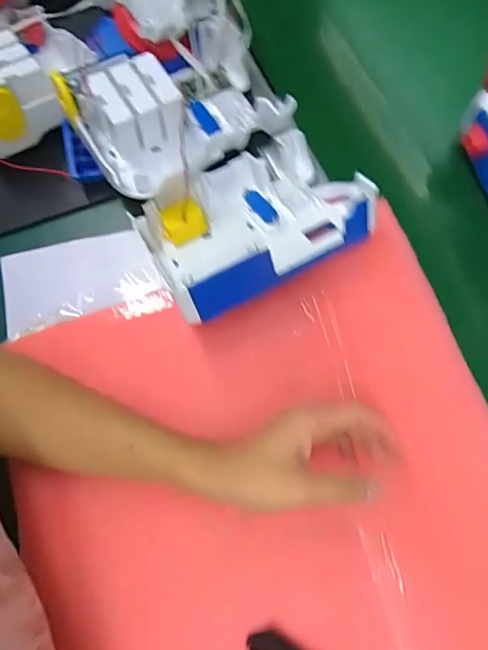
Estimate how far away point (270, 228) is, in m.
0.37
